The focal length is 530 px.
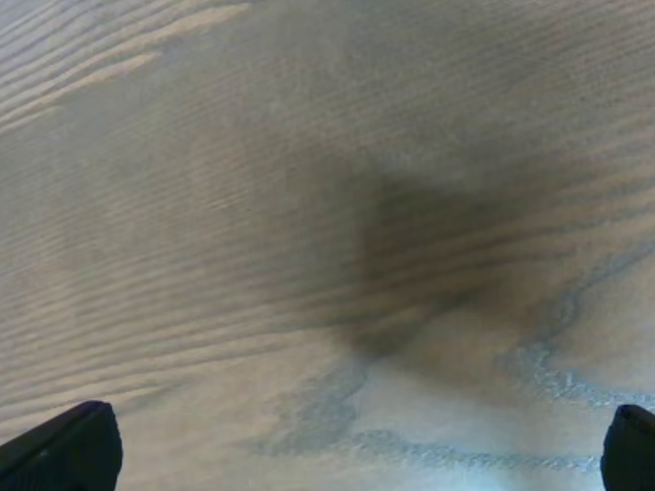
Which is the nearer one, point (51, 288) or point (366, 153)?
point (366, 153)

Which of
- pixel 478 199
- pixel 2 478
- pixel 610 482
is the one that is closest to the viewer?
pixel 2 478

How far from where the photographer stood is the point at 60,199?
310 millimetres

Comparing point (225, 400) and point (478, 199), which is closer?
point (478, 199)

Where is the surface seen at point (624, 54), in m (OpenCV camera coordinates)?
(0.122, -0.079, 0.209)

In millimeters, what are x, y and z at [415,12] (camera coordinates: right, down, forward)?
(42, -111, 247)

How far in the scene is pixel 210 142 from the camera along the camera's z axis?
0.28 meters

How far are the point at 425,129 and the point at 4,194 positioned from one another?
0.845 feet

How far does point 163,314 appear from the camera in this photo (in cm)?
27.1

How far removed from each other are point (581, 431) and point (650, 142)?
0.12 metres

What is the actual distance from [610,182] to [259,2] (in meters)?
0.20

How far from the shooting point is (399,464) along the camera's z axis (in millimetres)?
216

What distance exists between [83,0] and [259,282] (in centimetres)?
22.1

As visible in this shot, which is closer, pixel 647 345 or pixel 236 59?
pixel 647 345

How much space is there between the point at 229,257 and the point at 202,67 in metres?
0.11

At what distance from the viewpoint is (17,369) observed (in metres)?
0.30

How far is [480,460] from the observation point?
20.5 cm

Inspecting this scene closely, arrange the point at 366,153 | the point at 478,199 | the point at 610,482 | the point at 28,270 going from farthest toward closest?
1. the point at 28,270
2. the point at 366,153
3. the point at 478,199
4. the point at 610,482

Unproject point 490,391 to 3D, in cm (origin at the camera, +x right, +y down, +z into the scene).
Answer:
(6.5, 5.8, 20.8)

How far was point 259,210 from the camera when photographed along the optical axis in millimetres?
260

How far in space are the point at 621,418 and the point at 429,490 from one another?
0.461 ft

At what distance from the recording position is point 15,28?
0.35 meters

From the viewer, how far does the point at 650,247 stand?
19.4 cm
